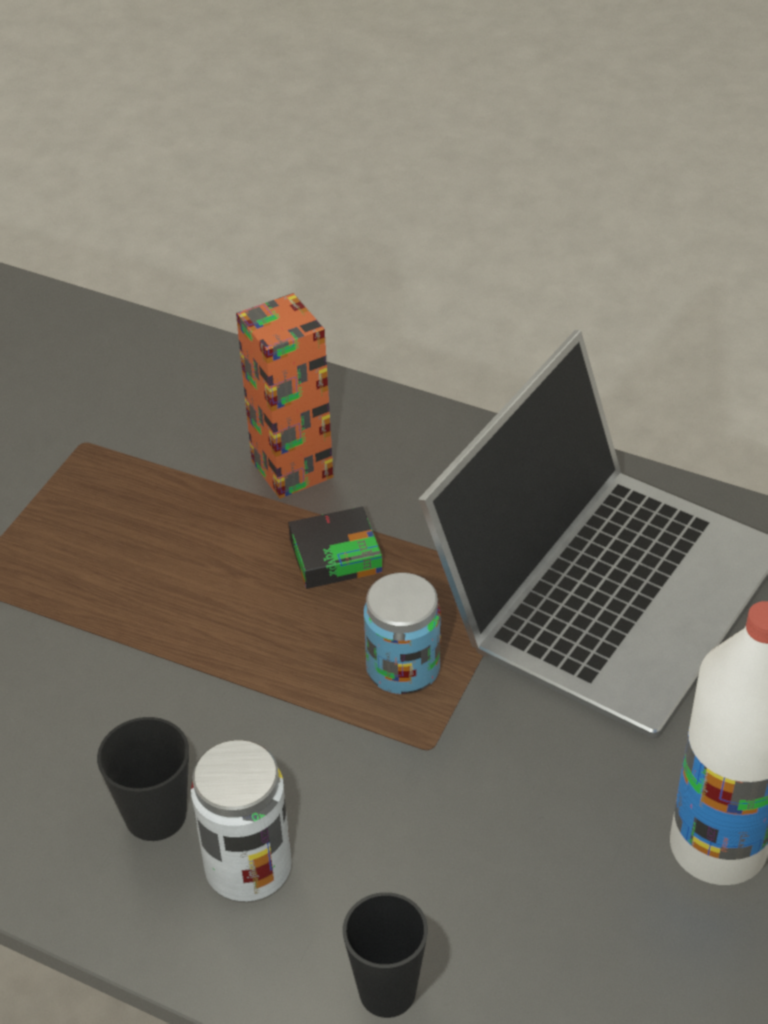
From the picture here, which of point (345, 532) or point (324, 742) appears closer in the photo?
point (324, 742)

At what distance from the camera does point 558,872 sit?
4.829 feet

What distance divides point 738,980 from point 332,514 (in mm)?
644

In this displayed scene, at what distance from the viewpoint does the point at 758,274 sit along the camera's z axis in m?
3.31

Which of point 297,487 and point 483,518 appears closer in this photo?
point 483,518

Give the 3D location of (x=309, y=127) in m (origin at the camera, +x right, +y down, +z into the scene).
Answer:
(-0.170, -0.876, 3.738)

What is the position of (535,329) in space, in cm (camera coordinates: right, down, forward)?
(29.6, -35.6, 320.2)

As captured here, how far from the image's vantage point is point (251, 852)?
4.591ft

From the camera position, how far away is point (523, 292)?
3287 mm

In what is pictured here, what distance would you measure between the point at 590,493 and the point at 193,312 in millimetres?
1650

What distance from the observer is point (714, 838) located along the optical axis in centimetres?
141.4

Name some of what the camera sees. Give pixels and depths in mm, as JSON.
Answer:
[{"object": "box", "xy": [335, 547], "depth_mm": 1722}]

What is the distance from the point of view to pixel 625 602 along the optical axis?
5.516ft

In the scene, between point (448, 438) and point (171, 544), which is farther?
point (448, 438)

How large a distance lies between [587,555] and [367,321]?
1.58 metres

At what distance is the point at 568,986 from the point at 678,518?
1.856 feet

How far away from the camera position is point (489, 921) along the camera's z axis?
1.44 metres

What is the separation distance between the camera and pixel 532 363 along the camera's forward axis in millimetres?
3130
